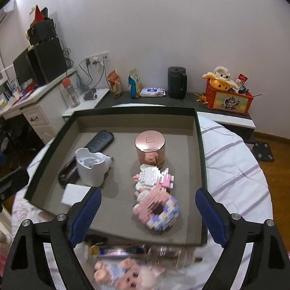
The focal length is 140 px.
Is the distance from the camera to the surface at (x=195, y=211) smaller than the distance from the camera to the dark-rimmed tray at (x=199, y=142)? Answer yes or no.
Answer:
Yes.
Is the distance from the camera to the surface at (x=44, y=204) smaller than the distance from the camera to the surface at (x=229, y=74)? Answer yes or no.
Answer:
Yes.
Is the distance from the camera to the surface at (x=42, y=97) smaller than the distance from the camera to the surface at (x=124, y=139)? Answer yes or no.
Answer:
No.
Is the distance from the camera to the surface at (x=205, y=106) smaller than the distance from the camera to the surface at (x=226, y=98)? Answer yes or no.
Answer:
No.
